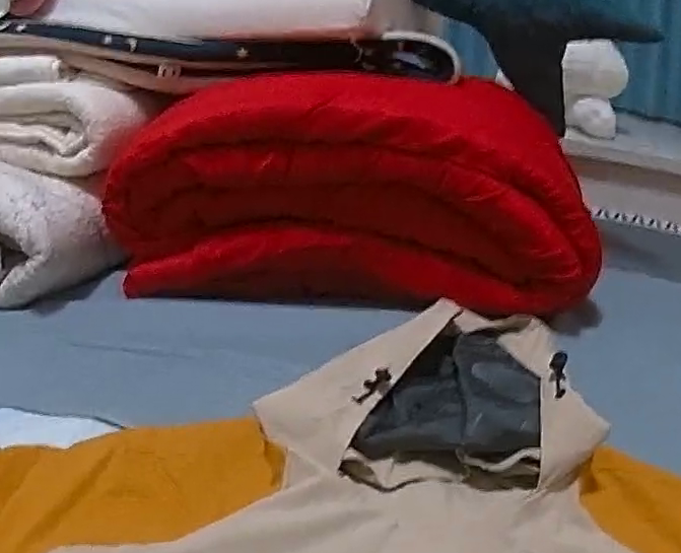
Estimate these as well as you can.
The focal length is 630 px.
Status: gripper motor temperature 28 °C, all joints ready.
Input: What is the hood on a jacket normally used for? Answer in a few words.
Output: Covering the head
Input: Does point (503, 356) appear deeper in the image than point (204, 121)? Yes or no?
Output: no
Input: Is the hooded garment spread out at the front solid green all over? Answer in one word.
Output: No
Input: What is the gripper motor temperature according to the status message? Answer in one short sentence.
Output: The gripper motor temperature is 28 °C.
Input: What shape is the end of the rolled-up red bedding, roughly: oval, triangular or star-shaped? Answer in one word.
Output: Oval
